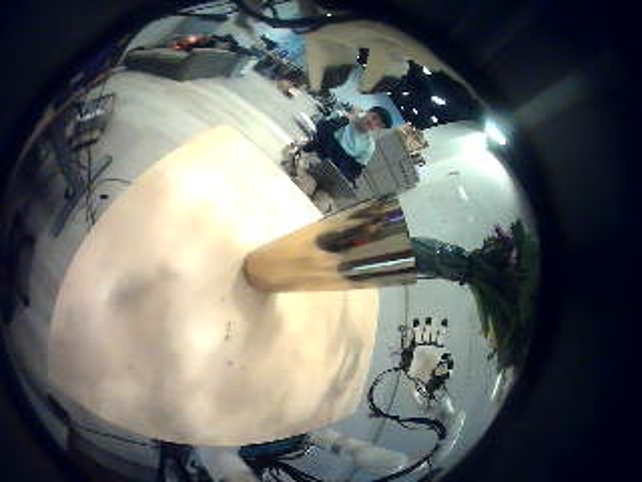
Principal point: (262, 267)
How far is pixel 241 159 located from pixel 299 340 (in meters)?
0.501

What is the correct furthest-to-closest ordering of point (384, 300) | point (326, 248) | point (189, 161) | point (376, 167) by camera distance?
1. point (376, 167)
2. point (384, 300)
3. point (189, 161)
4. point (326, 248)

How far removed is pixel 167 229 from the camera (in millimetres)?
222

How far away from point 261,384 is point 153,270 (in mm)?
316

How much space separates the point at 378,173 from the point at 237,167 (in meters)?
2.145

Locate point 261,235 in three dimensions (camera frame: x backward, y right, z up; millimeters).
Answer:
(-341, -8, 72)

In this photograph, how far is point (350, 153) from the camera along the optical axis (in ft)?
2.766

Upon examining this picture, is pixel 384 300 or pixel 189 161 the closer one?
pixel 189 161

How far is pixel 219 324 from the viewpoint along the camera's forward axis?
0.254 m

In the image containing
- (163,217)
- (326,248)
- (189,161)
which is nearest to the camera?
(326,248)

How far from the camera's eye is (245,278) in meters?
0.300

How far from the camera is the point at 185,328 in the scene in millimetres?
218

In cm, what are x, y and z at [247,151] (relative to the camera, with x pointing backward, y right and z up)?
(-35.7, -4.9, 32.7)

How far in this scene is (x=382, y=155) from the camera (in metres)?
1.221

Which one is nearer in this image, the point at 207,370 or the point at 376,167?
the point at 207,370

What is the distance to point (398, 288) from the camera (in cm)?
113.9

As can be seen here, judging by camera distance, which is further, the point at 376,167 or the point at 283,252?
the point at 376,167

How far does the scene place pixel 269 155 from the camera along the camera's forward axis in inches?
57.24

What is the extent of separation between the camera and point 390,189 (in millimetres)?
1546

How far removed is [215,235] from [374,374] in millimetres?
1469

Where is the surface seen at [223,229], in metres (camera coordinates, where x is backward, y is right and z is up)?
(-0.286, -0.082, 0.074)

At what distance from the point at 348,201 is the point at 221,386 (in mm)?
2508

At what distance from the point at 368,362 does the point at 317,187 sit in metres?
1.160
